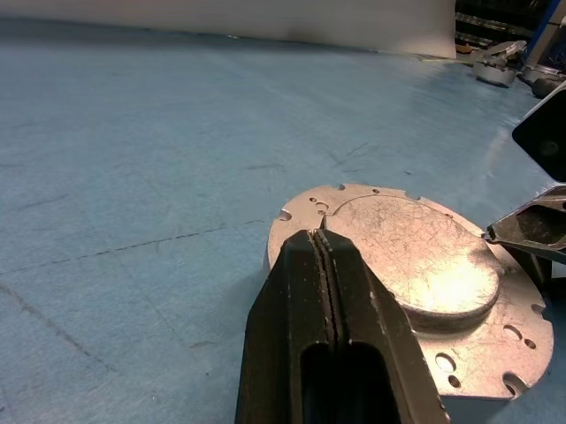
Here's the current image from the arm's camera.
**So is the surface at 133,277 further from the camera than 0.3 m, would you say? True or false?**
False

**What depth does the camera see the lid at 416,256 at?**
0.12 m

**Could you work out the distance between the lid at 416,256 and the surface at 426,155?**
0.22 m

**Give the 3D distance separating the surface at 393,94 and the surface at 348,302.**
0.48 m

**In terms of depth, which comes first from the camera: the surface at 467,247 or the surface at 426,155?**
The surface at 467,247

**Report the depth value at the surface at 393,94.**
0.48 m

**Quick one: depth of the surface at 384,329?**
0.06 m

